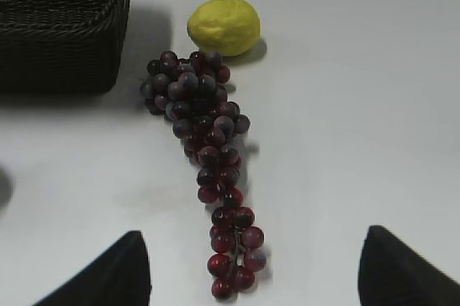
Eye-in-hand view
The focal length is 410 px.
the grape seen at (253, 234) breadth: 19 millimetres.
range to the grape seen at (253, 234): 361 millimetres.
